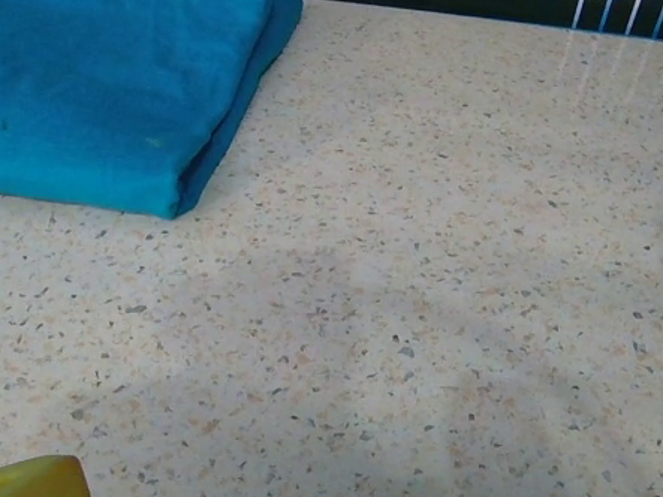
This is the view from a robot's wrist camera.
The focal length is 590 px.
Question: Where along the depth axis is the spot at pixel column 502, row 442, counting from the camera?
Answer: The camera is 17.9 centimeters from the spot at pixel column 502, row 442.

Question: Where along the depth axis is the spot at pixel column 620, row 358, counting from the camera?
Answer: The camera is 20.0 centimeters from the spot at pixel column 620, row 358.

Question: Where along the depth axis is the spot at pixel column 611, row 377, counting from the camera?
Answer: The camera is 19.5 centimeters from the spot at pixel column 611, row 377.

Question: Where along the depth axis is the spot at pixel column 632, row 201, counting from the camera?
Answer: The camera is 26.0 centimeters from the spot at pixel column 632, row 201.

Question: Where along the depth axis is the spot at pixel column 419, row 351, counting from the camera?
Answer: The camera is 20.5 centimeters from the spot at pixel column 419, row 351.

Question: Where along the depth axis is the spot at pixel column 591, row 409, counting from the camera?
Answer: The camera is 18.7 centimeters from the spot at pixel column 591, row 409.

